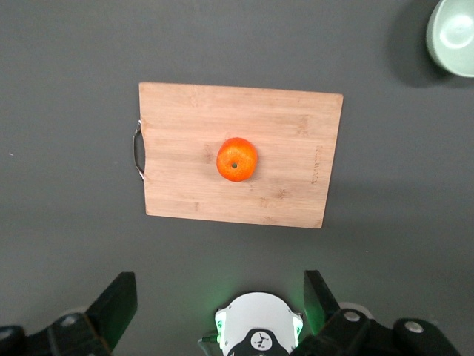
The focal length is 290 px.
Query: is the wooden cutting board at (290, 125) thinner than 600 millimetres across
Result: yes
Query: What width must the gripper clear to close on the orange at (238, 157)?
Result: 61 millimetres
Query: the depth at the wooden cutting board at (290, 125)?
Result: 472 millimetres
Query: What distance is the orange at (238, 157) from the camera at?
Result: 438 millimetres
